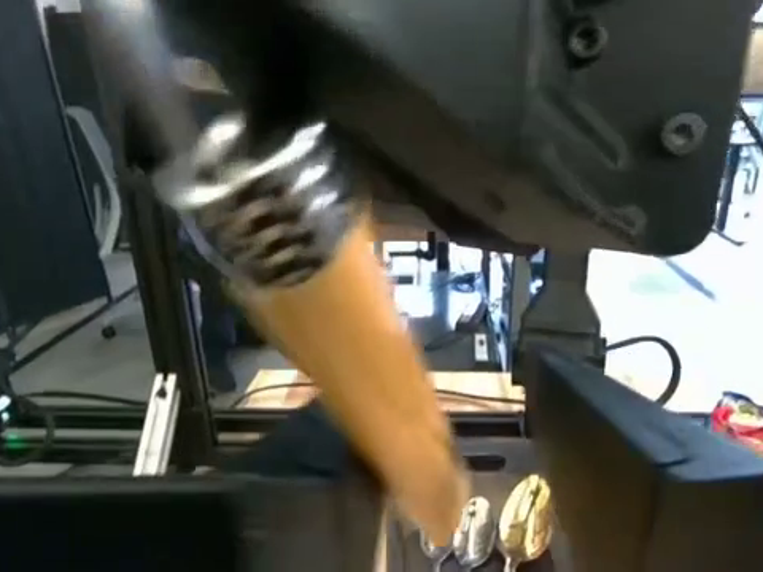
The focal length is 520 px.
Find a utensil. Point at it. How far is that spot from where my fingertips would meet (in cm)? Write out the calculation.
Where the fingertips would meet: pixel (472, 371), depth: about 10.9 cm
Utensil: pixel (525, 521), depth: about 38.5 cm
Forward = object depth - fingertip depth = 38.5 - 10.9 = 27.6 cm
Right of the fingertips: about 6.7 cm
Down from the fingertips: about 16.0 cm
Distance = sqrt(forward^2 + right^2 + down^2) = sqrt(27.6^2 + 6.7^2 + 16.0^2) = 32.6 cm
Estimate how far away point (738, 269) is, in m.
3.404
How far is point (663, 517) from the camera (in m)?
0.060
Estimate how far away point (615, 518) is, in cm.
7.2
